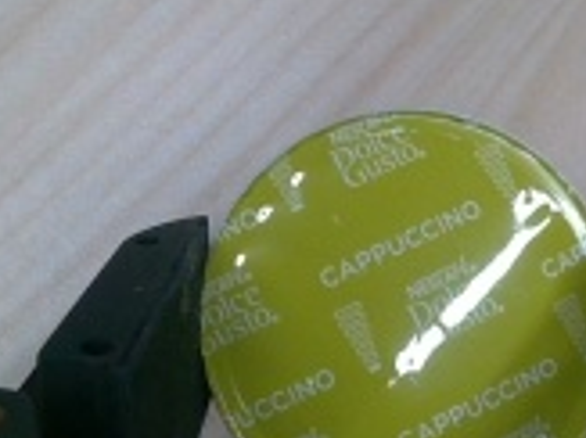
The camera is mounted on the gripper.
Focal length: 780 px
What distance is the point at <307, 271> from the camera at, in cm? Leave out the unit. 8.5
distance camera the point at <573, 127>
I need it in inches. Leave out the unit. 6.1
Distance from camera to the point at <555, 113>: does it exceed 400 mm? Nope.
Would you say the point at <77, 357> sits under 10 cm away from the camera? Yep.
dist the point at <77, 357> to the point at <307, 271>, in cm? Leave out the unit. 2.7
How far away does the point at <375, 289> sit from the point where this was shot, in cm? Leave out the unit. 8.4
